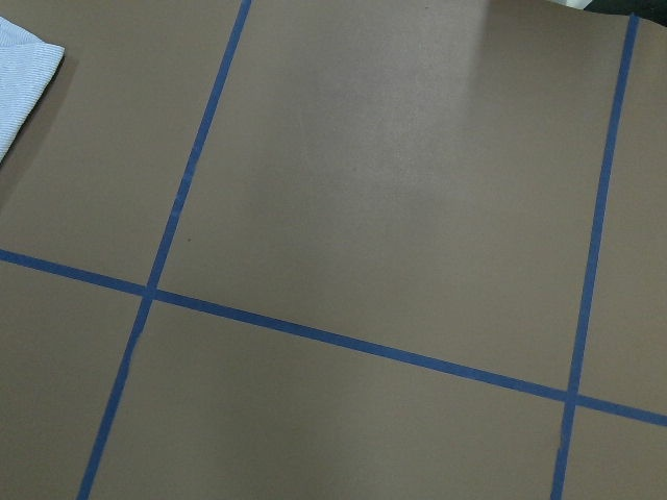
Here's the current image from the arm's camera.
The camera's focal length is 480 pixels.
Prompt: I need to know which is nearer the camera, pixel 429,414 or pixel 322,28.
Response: pixel 429,414

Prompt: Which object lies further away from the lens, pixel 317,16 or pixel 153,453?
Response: pixel 317,16

